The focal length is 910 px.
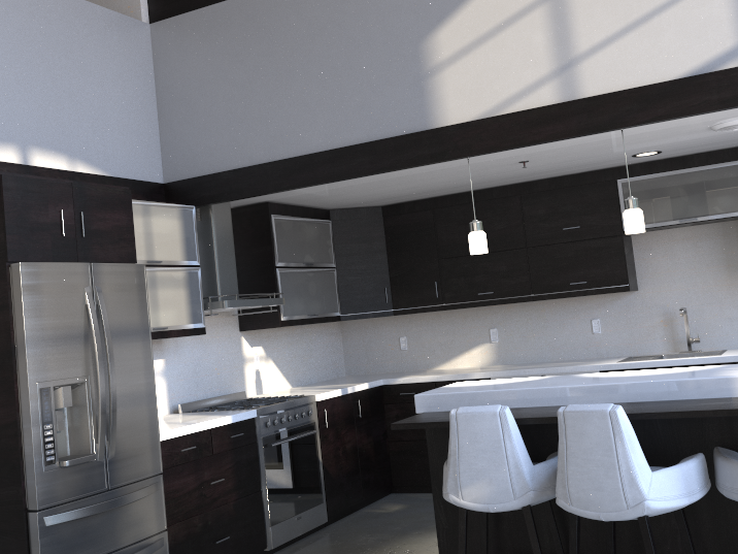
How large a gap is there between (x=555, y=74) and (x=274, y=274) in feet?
8.47

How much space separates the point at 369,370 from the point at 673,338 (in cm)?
253

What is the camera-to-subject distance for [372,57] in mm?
5365

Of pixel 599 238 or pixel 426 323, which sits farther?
pixel 426 323

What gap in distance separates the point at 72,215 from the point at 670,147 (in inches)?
152

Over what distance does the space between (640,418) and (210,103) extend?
345 cm

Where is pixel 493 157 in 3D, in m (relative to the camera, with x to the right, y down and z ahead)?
(0.78, -0.75, 5.72)

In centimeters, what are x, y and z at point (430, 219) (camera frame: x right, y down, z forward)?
(49, -47, 736)

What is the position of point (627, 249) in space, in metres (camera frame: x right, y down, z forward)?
(1.90, -0.21, 6.78)

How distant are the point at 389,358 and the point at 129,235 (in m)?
3.55

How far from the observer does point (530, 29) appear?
4.95 m

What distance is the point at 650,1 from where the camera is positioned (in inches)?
184

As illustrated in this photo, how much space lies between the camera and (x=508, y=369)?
6811 millimetres

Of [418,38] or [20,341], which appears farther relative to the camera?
[418,38]

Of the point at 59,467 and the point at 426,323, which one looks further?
the point at 426,323

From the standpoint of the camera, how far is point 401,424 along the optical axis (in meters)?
4.23

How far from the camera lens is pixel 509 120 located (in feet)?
16.3

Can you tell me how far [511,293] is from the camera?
706 cm

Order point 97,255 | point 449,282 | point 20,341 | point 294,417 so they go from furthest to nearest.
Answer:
1. point 449,282
2. point 294,417
3. point 97,255
4. point 20,341

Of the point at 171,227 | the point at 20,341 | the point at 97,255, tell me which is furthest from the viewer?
the point at 171,227

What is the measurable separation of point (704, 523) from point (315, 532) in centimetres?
280

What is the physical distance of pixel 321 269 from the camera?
7.14m

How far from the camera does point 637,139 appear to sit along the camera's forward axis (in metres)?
5.64
